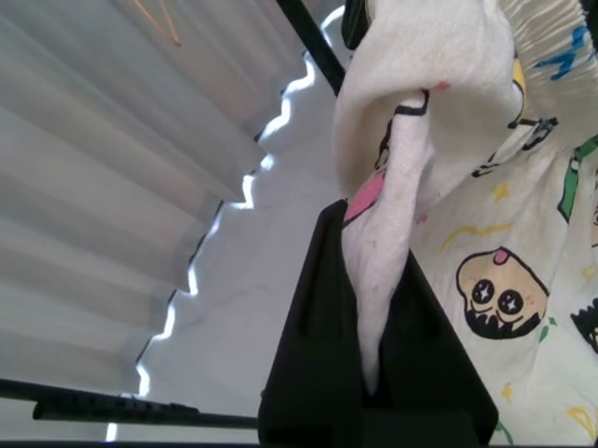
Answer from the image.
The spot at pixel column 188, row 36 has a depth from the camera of 109.8 cm.
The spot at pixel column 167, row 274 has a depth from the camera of 121.6 cm.
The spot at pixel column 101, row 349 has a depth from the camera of 112.2 cm.
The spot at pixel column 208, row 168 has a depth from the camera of 123.8 cm.
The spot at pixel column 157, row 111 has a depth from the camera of 108.1 cm.
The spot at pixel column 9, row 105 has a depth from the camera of 84.6 cm.
